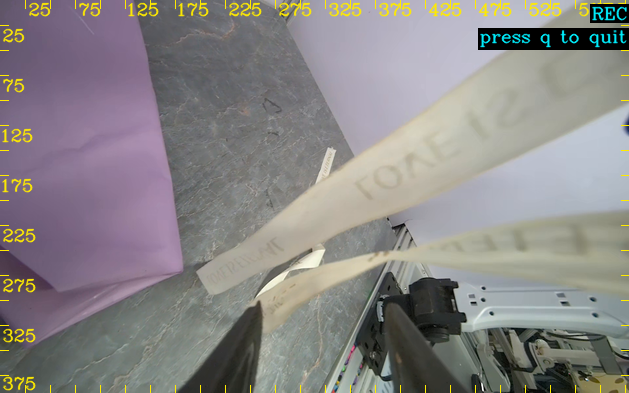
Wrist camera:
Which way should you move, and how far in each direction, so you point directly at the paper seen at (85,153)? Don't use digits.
Left: twenty centimetres and up: three centimetres
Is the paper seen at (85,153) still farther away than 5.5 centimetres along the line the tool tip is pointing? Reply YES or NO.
YES
